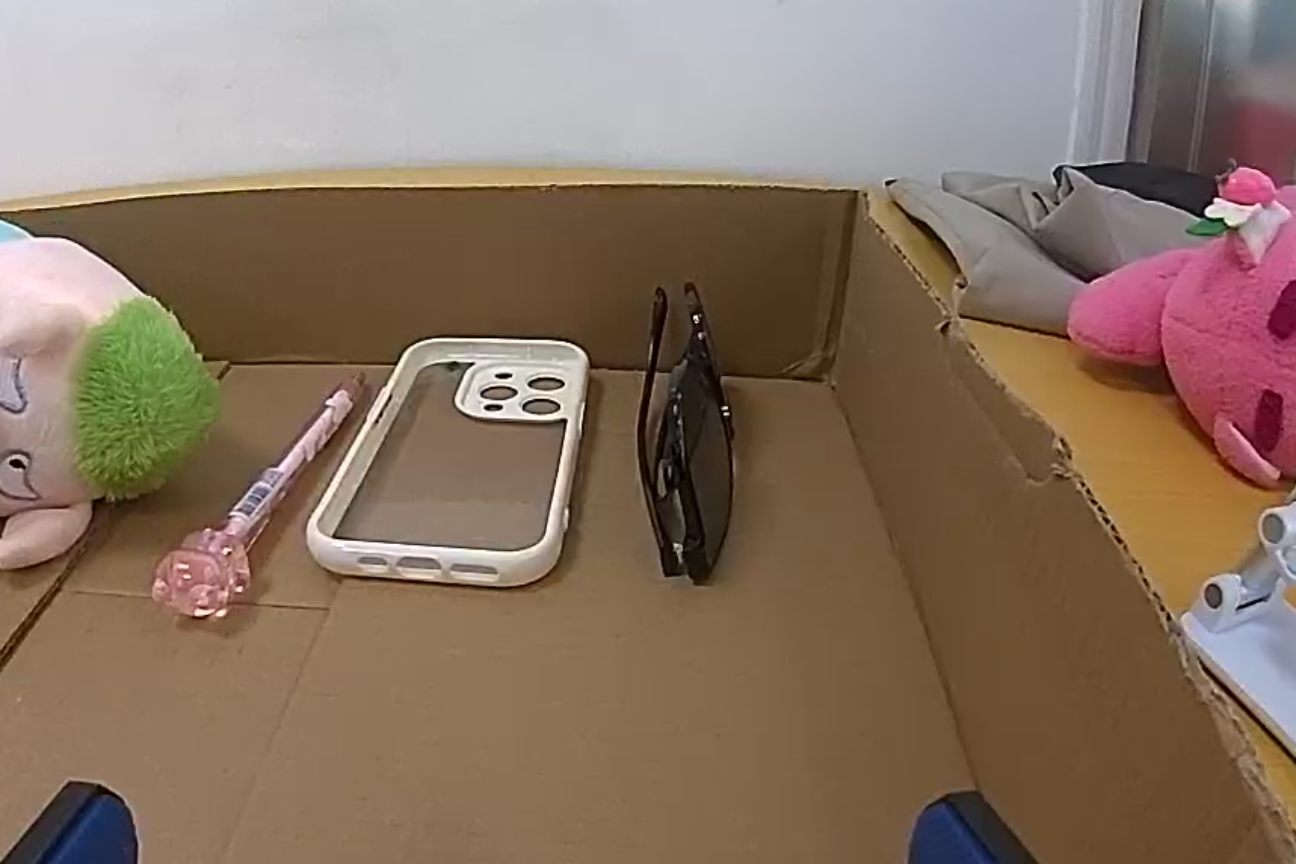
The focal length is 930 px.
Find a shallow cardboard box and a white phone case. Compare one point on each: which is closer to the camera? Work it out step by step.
Shallow cardboard box: pixel (1012, 441), depth ≈ 19.3 cm
White phone case: pixel (452, 458), depth ≈ 31.9 cm
Depths: 19.3 < 31.9
Answer: shallow cardboard box
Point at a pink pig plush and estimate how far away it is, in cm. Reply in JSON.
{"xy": [14, 396], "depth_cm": 25.3}
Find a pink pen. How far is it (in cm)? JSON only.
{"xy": [256, 503], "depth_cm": 28.6}
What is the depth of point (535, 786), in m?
0.20
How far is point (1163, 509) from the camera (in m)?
0.30
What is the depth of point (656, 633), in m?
0.24
